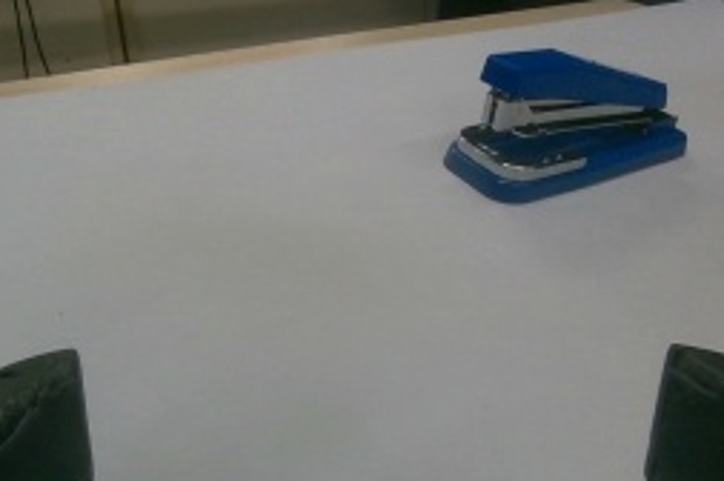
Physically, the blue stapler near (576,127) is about 0.116 m in length.
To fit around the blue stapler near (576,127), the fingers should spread 0.068 m.
